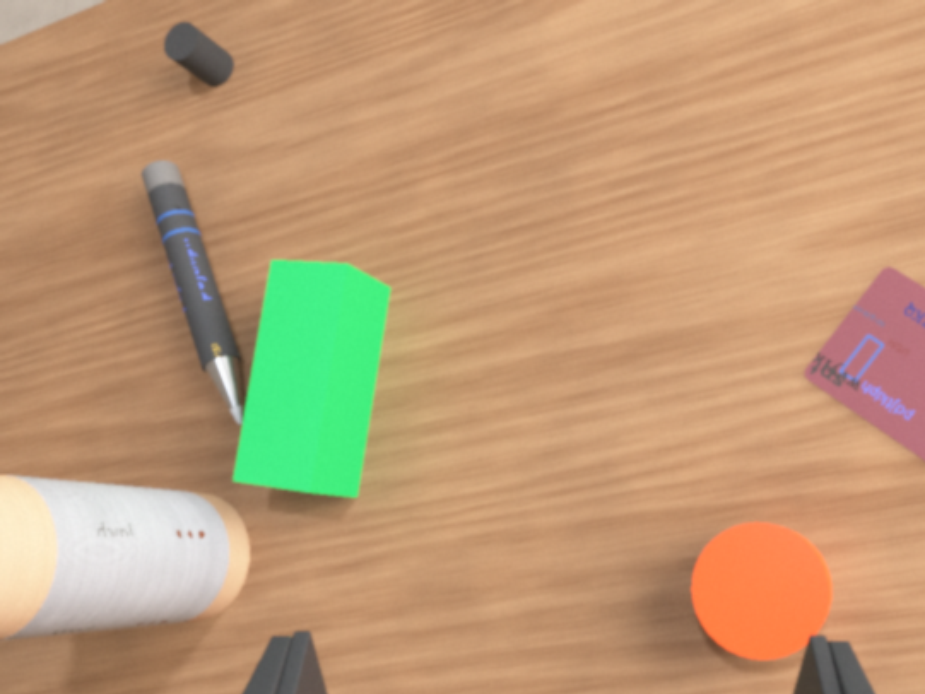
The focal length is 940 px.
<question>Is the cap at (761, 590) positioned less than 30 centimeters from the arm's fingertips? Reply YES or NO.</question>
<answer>YES</answer>
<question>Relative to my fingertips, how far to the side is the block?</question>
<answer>left 10.3 centimeters</answer>
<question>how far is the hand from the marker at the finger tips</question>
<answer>approximately 37.4 centimeters</answer>
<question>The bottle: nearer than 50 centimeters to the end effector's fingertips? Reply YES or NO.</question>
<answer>YES</answer>
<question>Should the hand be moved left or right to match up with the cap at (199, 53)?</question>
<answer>left</answer>
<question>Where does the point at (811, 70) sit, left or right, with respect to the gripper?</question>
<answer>right</answer>
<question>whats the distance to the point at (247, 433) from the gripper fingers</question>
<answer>approximately 30.1 centimeters</answer>
